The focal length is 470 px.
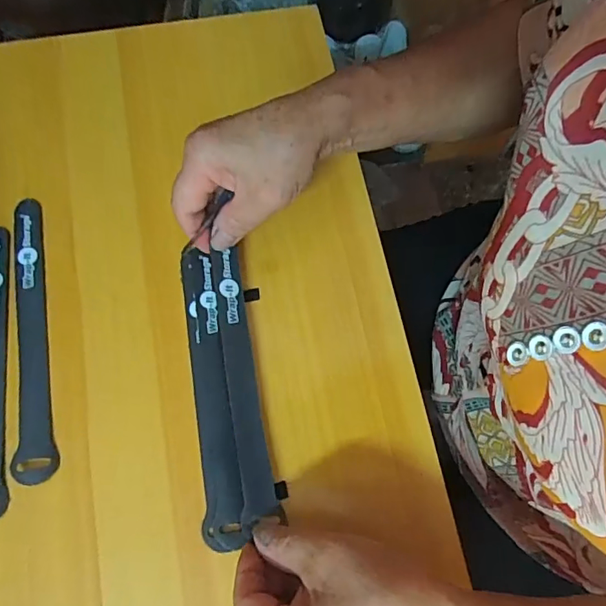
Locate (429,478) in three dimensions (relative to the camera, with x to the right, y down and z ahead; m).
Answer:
(0.080, 0.111, 0.293)

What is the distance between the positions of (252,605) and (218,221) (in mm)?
215

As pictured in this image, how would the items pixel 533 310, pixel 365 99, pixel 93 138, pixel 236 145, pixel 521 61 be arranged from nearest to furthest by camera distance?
1. pixel 533 310
2. pixel 236 145
3. pixel 365 99
4. pixel 521 61
5. pixel 93 138

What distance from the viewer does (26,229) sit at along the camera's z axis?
337 mm

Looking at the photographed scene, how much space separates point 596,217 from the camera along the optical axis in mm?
207

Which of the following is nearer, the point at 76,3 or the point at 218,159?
the point at 218,159

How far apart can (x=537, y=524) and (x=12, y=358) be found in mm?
367

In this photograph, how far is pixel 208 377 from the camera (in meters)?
0.313

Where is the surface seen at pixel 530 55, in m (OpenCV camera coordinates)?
(0.151, -0.163, 0.328)

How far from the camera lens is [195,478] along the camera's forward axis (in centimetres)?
29.7

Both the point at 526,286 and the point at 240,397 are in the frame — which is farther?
the point at 240,397

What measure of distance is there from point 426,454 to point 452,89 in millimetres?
242

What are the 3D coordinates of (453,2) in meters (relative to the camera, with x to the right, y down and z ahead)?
(0.325, -0.648, 1.071)

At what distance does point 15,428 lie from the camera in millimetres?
296

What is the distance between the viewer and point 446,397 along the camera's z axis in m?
0.359

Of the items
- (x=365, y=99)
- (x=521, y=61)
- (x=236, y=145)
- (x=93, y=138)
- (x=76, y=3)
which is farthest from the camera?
(x=76, y=3)

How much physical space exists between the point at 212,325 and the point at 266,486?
111 millimetres

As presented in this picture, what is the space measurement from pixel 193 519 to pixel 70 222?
0.741ft

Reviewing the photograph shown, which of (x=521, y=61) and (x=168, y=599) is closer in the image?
(x=168, y=599)

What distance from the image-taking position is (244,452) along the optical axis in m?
0.298

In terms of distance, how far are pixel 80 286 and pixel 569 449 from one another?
0.309 m

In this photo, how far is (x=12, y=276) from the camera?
0.325 metres

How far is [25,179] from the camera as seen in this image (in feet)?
1.172
